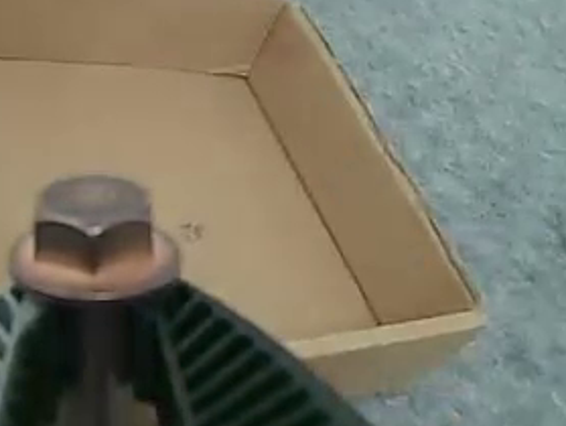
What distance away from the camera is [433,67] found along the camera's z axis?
476 mm

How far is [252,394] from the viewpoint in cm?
9.9

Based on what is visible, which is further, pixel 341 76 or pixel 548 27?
pixel 548 27

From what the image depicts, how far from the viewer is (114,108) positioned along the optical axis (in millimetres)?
338

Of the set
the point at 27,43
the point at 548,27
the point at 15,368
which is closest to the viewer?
the point at 15,368

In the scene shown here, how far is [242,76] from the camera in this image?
384 millimetres

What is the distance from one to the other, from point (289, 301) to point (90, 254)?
21.4 cm

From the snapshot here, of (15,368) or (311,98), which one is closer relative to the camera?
(15,368)

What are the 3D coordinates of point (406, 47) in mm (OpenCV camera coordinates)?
(63, -85, 476)

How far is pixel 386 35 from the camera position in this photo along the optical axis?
0.474m

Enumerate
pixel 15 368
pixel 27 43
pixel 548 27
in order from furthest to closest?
pixel 548 27 > pixel 27 43 > pixel 15 368

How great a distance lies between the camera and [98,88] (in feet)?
1.118

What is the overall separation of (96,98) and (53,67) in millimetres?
20

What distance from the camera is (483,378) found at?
0.357 metres

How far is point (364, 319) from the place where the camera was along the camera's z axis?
0.331 m

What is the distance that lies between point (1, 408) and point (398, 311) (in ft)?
0.798

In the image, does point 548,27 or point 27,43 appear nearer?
point 27,43

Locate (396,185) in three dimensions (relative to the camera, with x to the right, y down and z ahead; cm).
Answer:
(3.9, -1.0, 32.6)

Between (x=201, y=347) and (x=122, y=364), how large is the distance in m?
0.013

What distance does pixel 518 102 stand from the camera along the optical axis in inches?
19.31

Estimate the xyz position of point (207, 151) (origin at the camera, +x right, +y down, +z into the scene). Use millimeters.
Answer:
(-28, -24, 347)

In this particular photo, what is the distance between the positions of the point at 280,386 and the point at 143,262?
2.4cm

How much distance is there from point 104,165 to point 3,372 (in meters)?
0.225
